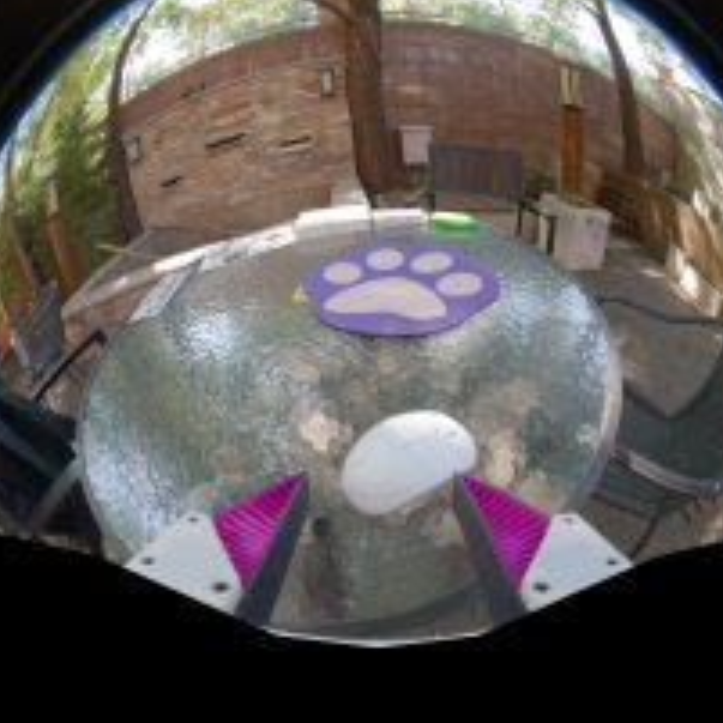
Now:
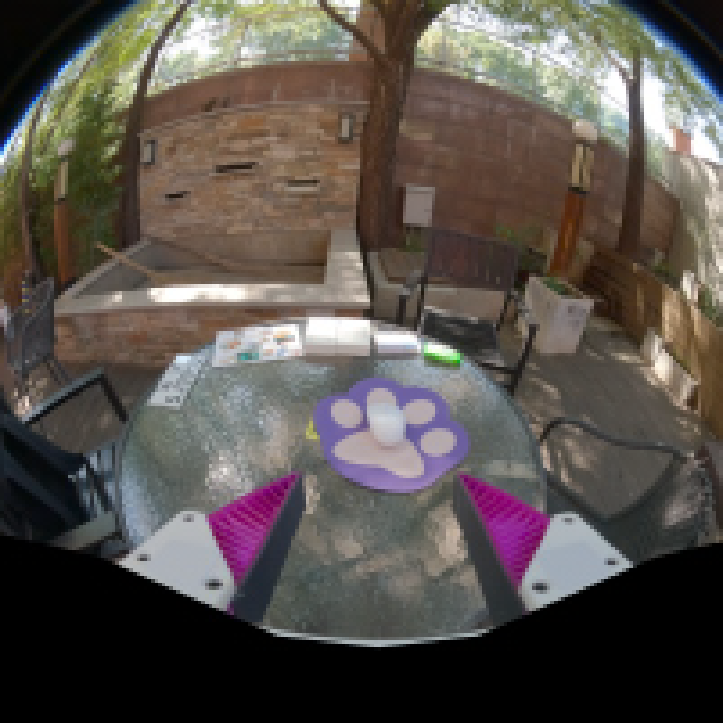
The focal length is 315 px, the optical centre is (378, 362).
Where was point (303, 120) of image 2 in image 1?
[283, 84]
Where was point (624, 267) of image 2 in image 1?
[634, 185]
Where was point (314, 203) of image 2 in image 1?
[311, 158]
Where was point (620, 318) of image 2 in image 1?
[640, 236]
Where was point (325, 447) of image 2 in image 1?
[317, 303]
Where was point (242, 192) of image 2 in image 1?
[236, 163]
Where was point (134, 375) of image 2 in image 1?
hidden
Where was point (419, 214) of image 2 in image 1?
[419, 152]
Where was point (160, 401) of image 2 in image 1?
[140, 315]
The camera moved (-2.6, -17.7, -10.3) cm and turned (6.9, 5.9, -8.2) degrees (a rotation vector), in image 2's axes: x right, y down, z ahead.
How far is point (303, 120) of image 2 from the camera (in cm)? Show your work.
Same point in image 1: (283, 84)
Lens distortion: too large to triangulate
Depth by eye: about 230.4 cm
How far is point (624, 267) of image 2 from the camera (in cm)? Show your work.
Same point in image 1: (634, 185)
Lens distortion: too large to triangulate
Depth by eye: about 286.5 cm
